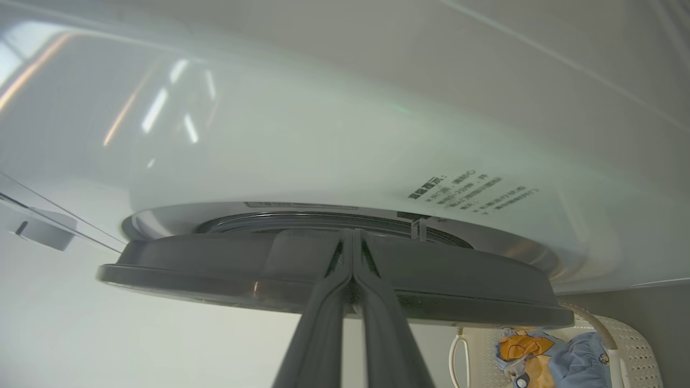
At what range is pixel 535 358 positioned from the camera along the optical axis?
42.6 cm

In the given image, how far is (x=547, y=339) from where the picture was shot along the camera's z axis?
421 mm
